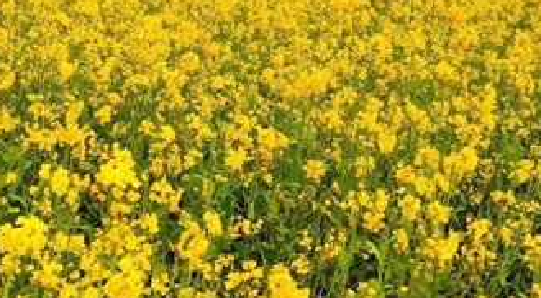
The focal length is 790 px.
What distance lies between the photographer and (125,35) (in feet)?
20.7

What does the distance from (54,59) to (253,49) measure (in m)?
2.27

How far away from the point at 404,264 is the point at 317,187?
3.79 feet

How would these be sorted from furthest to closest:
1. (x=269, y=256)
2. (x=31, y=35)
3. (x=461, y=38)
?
(x=461, y=38), (x=31, y=35), (x=269, y=256)

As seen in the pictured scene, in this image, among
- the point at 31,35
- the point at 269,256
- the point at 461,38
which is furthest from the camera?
the point at 461,38

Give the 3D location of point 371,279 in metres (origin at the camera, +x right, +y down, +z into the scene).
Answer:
(0.45, 0.58, 3.61)

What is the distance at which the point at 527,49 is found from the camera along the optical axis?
6860 mm

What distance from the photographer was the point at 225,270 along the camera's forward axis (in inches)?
154

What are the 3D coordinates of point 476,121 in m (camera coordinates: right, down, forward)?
(1.40, -0.19, 5.45)

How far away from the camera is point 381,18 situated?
9040mm

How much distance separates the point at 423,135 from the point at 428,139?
0.16 m

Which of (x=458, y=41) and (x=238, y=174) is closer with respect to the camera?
(x=238, y=174)

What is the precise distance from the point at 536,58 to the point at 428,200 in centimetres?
353

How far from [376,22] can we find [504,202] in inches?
206

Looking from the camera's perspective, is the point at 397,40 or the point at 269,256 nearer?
the point at 269,256

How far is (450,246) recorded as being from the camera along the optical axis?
9.89 ft

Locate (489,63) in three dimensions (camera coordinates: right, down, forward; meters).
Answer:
(1.77, -0.70, 6.43)

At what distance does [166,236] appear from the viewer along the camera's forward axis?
3.87m

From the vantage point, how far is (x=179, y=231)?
3859mm

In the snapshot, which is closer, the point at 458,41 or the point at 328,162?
the point at 328,162

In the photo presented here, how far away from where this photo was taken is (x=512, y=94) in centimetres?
613

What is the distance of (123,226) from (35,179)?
166 centimetres

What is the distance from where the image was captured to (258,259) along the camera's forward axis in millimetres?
4066
